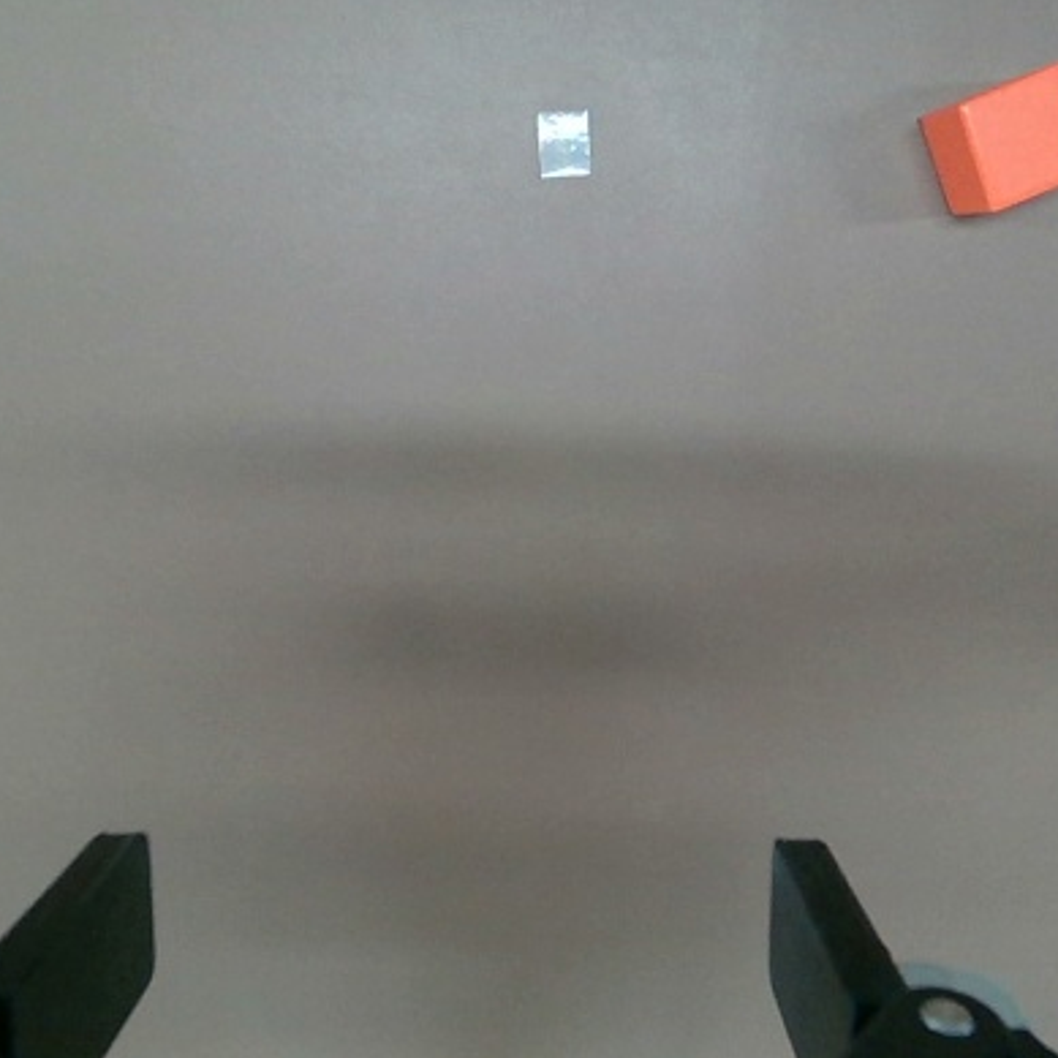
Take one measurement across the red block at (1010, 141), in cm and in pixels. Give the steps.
True span ≈ 4.9 cm
Edge pixels: (991, 91), (1032, 198)
Span in pixels = √((1032 - 991)² + (198 - 91)²) = 115 px
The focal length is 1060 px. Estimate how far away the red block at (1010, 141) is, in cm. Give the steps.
Distance from the camera = focal length · true span / span in pixels = 1060 · 4.9 / 115 = 45.2 cm
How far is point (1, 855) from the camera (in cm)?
57.8
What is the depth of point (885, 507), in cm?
53.4
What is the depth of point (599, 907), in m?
0.58
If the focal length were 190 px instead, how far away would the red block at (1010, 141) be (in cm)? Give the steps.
Distance from the camera = focal length · true span / span in pixels = 190 · 4.9 / 115 = 8.1 cm
